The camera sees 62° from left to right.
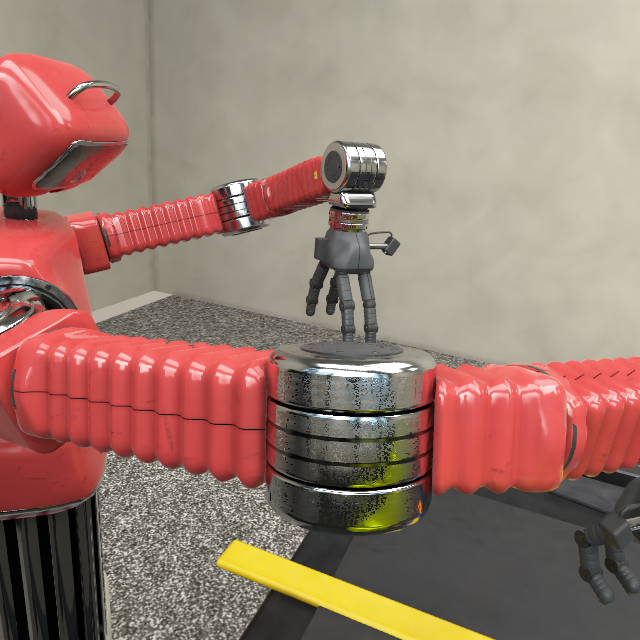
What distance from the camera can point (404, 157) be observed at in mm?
3563

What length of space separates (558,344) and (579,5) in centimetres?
199.4

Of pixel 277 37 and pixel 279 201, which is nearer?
pixel 279 201

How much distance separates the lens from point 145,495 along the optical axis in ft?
6.95

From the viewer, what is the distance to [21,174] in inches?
22.32

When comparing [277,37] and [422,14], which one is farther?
[277,37]

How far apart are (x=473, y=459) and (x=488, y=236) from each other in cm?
341.7

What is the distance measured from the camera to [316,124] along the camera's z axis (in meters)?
3.73

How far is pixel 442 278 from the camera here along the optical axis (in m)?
3.69

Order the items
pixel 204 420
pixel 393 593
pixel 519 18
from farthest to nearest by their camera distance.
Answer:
pixel 519 18 → pixel 393 593 → pixel 204 420

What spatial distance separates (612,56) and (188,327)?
315.4 centimetres

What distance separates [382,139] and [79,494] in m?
3.33

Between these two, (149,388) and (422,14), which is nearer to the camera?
(149,388)

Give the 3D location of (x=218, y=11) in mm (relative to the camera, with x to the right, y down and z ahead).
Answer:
(-719, -2185, 3777)

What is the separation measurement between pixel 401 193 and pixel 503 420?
349.2cm

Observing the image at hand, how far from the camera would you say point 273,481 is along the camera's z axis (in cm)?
29.5

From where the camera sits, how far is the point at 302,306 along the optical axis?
4.17 metres

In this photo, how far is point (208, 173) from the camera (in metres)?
4.16

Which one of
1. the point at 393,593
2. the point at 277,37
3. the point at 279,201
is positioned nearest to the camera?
the point at 393,593

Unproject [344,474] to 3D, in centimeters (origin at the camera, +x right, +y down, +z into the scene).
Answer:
(1.2, 7.8, 27.0)

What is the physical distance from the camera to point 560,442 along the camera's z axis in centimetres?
30.0

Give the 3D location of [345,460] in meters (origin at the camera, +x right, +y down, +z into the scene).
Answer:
(0.013, 0.071, 0.269)

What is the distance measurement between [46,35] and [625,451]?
12.824 feet
